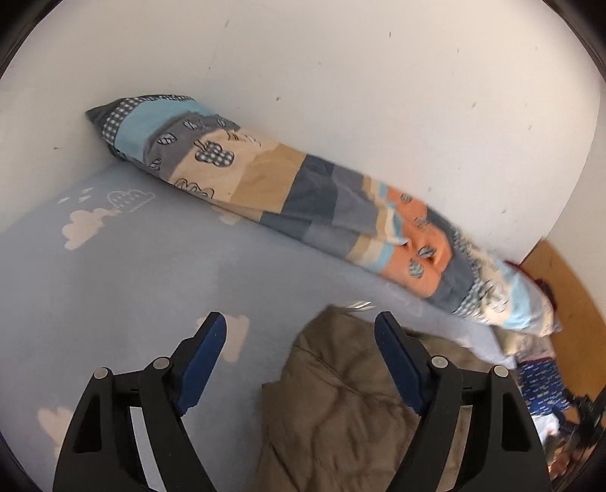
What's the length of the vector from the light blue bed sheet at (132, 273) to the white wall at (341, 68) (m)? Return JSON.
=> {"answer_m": 0.915}
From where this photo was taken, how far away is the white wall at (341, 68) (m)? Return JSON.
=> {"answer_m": 0.663}
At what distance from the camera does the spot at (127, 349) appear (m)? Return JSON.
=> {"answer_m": 0.229}
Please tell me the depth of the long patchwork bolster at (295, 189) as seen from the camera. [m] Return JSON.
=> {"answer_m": 0.522}
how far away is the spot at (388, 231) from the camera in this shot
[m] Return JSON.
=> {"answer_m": 0.550}
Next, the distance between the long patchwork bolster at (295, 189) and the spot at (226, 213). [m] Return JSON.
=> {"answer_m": 0.176}
